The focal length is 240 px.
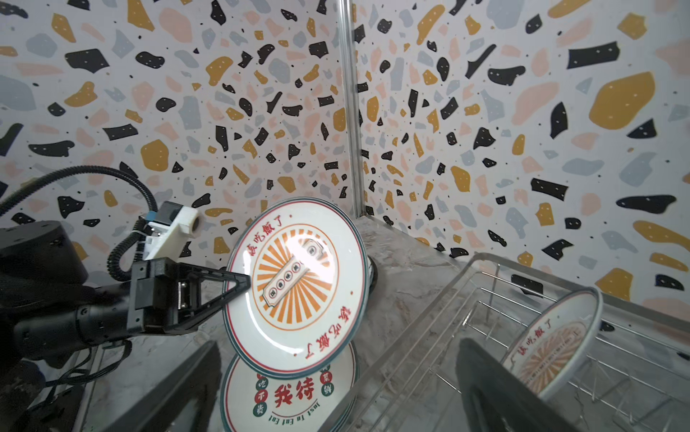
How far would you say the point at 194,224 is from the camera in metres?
0.32

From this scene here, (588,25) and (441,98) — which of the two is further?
(441,98)

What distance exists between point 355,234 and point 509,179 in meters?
0.39

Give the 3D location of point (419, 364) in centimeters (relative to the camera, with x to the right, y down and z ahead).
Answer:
(12.5, 22.1, 38.0)

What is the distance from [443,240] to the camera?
0.65 m

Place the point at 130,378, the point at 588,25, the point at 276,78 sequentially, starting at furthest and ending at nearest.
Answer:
the point at 276,78, the point at 130,378, the point at 588,25

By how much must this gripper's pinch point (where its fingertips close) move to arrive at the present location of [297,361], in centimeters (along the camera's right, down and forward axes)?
(-4.0, 8.3, 14.0)

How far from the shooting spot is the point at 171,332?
251 mm

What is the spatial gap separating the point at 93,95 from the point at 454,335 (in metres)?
0.81

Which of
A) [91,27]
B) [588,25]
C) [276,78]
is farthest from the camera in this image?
[276,78]

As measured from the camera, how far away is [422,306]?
0.48 meters

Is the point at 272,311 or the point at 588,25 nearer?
the point at 272,311

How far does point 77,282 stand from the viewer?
0.787ft

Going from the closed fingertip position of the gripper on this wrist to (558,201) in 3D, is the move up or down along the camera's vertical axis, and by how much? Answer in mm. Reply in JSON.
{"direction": "up", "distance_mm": 72}

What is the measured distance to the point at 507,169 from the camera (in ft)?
1.53

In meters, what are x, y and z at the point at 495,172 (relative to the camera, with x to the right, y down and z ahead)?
(0.315, -0.078, 0.486)

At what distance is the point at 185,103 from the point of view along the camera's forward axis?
55.9 cm

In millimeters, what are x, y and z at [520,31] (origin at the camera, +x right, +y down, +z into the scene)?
(296, -279, 394)

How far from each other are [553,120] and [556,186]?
0.10 m

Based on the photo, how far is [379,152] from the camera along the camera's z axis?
75.0 cm

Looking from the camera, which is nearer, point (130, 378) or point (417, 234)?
point (130, 378)

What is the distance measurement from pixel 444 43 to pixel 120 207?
2.543 ft

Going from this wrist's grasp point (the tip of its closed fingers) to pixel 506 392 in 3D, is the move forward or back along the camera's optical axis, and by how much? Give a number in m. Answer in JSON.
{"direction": "back", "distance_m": 0.027}

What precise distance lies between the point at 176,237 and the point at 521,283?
0.63 metres

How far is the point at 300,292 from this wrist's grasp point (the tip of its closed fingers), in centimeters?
17.9

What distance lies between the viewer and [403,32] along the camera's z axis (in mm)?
567

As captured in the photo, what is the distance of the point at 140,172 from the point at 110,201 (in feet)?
0.27
